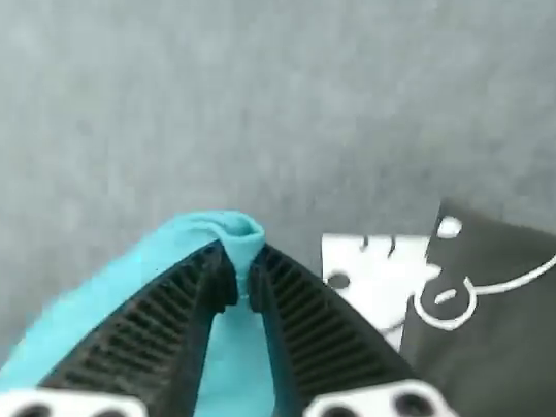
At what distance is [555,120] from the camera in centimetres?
25.6

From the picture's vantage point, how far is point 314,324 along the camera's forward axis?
0.101 meters

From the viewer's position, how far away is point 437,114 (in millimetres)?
257

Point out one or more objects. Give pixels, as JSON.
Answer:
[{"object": "teal shirt", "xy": [232, 232]}]

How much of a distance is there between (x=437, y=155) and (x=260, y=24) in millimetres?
123

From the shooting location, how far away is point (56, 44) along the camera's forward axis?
0.862 ft

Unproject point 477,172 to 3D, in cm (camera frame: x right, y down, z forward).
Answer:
(10.7, -1.9, 25.5)

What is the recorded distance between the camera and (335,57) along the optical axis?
0.260 metres

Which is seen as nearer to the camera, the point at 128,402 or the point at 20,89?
the point at 128,402

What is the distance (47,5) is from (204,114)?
0.112m

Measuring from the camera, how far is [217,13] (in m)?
0.263

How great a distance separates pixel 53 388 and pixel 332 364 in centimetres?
4.9

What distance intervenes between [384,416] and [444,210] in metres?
0.182

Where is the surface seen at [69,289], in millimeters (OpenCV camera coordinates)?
(-112, 43, 252)

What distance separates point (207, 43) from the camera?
10.30 inches

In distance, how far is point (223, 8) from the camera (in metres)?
0.263

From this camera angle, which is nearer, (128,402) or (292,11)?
(128,402)
